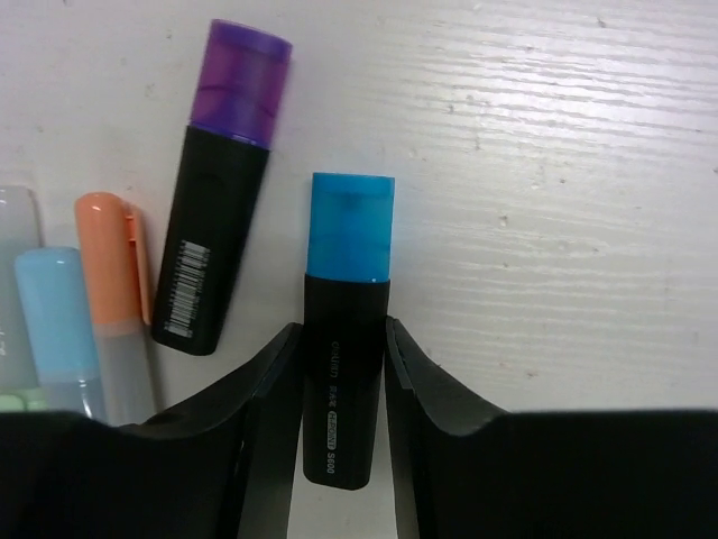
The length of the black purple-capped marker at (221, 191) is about 4.0 inches.
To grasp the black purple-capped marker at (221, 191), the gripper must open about 1.0 inches.
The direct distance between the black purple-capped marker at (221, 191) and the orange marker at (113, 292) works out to 1.9 inches.
